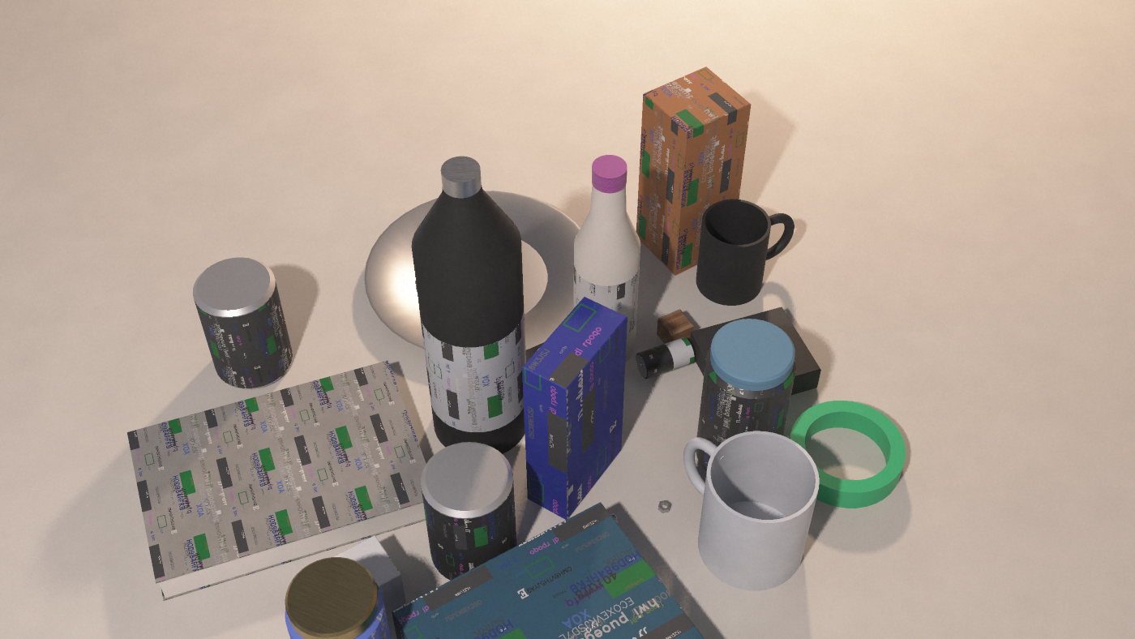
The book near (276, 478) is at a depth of 1.170 m.
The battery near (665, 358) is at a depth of 1.268 m.
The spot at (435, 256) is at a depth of 1.045 m.
